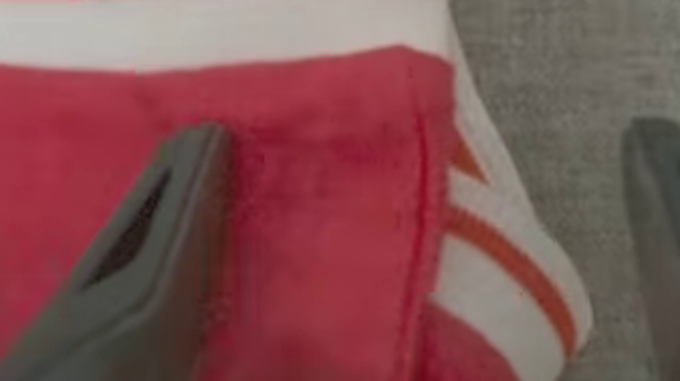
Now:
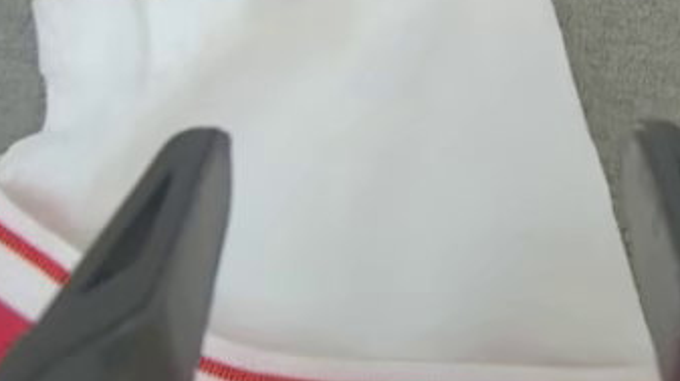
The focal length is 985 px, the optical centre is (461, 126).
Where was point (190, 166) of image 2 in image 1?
on the gripper
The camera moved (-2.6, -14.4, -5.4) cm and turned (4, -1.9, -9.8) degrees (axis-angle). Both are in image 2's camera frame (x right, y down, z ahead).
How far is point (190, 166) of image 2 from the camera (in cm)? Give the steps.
Same point in image 1: it moves with the camera, so can't triangulate
Estimated depth ≈ 10.2 cm
